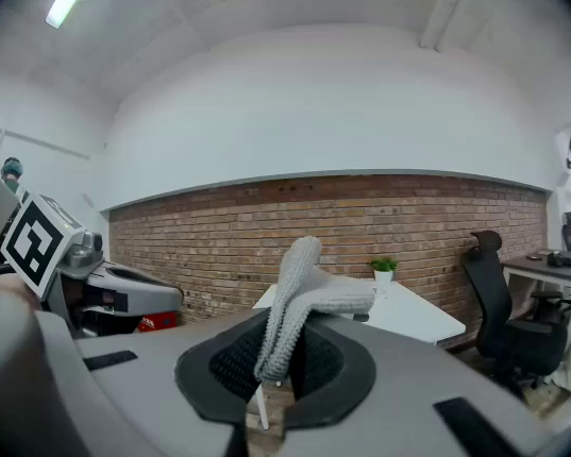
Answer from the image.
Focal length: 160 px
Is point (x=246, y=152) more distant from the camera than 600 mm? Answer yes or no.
yes

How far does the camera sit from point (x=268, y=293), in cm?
~86.4 cm

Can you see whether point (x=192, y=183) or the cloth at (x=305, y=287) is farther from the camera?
point (x=192, y=183)

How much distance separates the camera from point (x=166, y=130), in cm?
~103.1 cm

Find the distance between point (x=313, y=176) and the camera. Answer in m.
~1.020 m

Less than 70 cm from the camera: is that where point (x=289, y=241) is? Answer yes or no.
no

